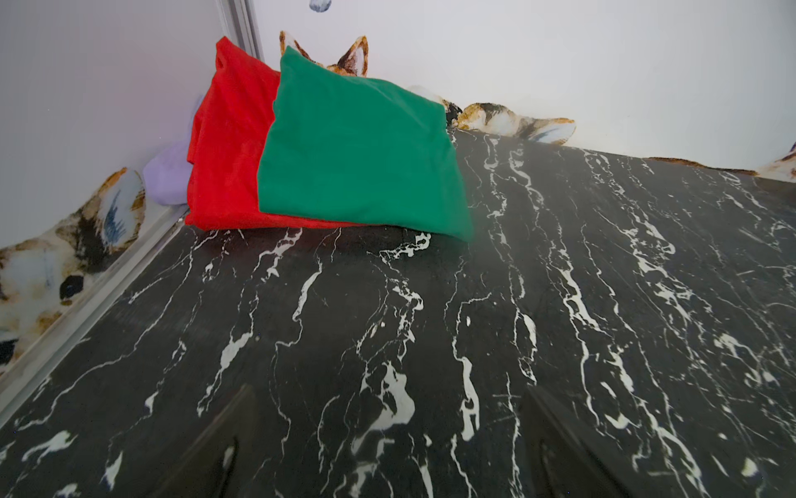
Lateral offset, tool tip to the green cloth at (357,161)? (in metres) 0.032 m left
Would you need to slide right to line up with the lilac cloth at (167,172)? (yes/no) no
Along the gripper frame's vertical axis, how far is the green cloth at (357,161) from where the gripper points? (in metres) 0.030 m up
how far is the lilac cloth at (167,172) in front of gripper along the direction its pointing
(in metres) about 0.233 m
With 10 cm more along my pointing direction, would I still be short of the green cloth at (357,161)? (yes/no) yes
